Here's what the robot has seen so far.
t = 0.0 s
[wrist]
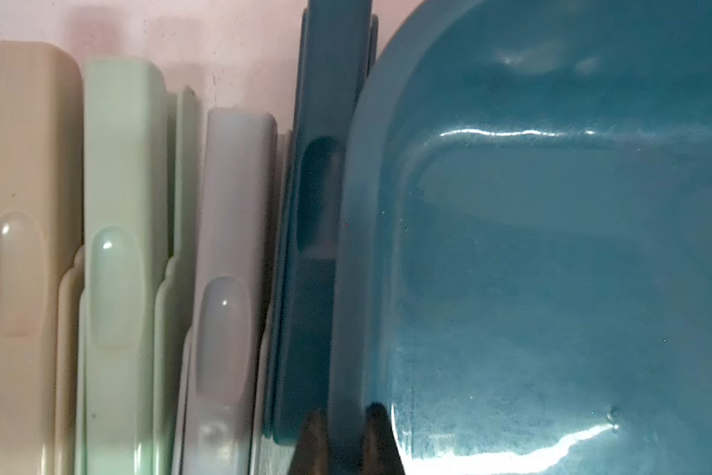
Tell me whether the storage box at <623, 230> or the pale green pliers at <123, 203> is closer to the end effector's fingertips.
The pale green pliers

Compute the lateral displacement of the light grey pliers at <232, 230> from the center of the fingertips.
Left by 1.1 inches

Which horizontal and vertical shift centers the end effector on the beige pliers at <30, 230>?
Left by 3.5 inches, up by 1.2 inches

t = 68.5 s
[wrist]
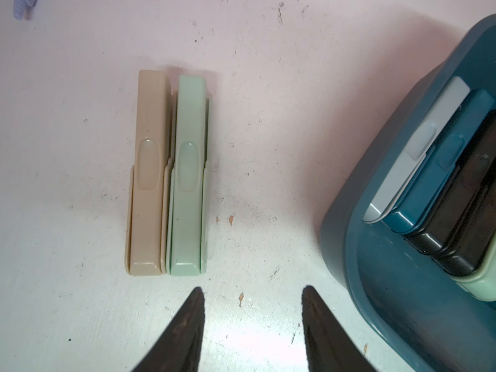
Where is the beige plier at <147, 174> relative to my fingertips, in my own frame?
Left by 2.8 inches, up by 1.1 inches, forward by 2.9 inches

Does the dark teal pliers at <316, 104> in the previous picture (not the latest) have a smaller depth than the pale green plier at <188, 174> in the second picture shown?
Yes

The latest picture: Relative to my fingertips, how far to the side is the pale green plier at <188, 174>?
Left by 1.7 inches

